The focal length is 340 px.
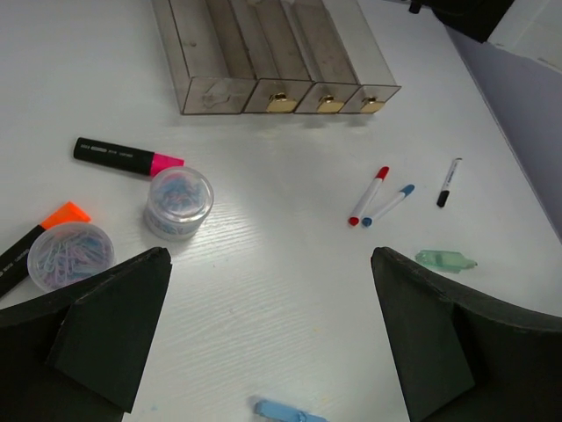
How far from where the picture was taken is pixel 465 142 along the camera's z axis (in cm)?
64.7

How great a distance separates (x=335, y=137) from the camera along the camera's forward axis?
50.5cm

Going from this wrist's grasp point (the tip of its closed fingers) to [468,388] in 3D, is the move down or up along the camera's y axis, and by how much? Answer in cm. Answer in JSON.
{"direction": "down", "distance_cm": 2.1}

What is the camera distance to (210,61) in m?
0.45

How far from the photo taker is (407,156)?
55.9 centimetres

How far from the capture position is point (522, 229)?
0.62 metres

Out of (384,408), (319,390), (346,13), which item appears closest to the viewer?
(319,390)

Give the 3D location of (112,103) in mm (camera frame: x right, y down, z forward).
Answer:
(-188, -124, 376)

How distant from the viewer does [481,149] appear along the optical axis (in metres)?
0.66

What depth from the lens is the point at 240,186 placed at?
16.03 inches

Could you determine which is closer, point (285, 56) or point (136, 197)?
point (136, 197)

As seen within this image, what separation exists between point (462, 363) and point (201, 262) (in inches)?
12.07

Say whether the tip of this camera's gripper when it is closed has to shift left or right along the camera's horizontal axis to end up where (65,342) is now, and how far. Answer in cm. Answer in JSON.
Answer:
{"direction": "left", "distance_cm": 4.6}

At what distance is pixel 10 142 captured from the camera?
31.9 cm

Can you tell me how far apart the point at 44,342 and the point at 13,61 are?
1.305ft

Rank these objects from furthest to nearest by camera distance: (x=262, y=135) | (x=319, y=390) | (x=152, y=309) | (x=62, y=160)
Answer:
(x=262, y=135) > (x=319, y=390) > (x=62, y=160) > (x=152, y=309)

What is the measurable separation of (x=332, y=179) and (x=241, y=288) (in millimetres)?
201

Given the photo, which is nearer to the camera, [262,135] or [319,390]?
[319,390]

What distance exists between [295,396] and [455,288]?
0.30 metres

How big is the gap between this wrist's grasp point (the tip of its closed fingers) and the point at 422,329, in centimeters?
7.1

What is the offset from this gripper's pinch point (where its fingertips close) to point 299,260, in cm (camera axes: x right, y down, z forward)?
(2.5, 3.6, 25.6)

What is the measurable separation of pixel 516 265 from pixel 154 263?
2.075ft

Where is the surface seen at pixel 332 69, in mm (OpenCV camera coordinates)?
(75, -226, 529)

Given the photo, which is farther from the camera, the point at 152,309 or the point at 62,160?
the point at 62,160

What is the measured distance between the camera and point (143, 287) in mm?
124

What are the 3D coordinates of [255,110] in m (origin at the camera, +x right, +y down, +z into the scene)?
(-0.037, -0.138, 0.447)

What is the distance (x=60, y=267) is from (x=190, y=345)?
13.3 centimetres
